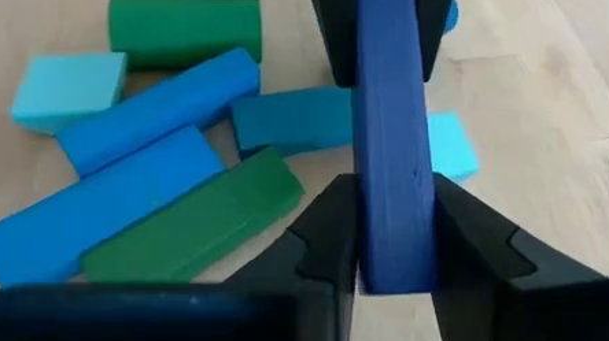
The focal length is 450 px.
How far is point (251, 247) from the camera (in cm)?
16.5
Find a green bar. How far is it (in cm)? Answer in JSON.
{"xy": [168, 248], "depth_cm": 14.6}
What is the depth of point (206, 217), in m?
0.15
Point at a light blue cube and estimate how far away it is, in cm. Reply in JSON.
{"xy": [73, 82], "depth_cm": 16.7}
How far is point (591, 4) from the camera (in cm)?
28.9
